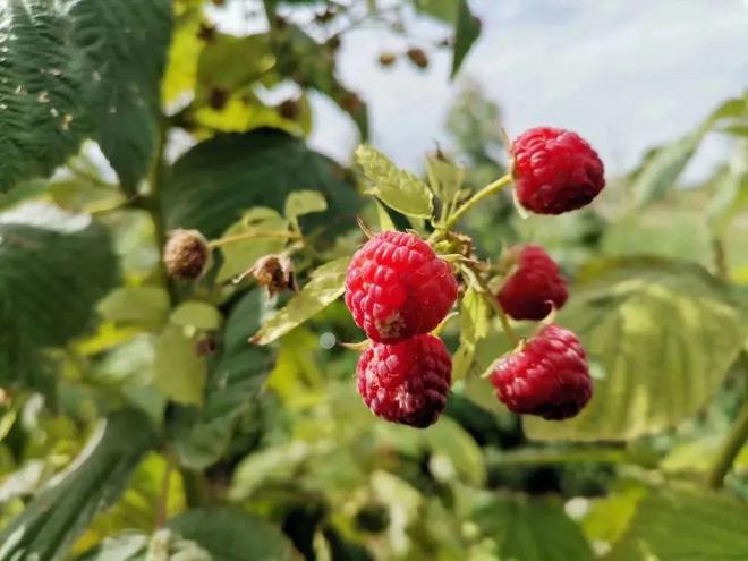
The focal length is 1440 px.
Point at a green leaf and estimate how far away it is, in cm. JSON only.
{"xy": [646, 347], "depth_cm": 36.9}
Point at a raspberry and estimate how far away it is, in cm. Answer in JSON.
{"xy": [398, 287], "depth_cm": 23.8}
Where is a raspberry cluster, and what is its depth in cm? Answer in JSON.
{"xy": [430, 292], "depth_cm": 24.0}
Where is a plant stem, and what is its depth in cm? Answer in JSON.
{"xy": [252, 237], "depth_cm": 30.2}
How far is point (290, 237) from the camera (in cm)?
29.7
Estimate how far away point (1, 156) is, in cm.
25.8
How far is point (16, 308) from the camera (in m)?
0.33
